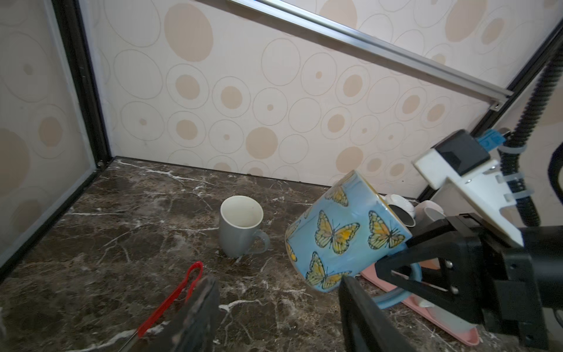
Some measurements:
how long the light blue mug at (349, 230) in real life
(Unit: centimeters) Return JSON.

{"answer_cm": 11.1}

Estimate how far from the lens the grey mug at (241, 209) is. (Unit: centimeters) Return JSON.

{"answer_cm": 41.1}

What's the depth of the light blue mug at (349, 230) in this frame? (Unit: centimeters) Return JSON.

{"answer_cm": 19.0}

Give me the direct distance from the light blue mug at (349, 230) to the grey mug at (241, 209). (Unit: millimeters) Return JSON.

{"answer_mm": 266}

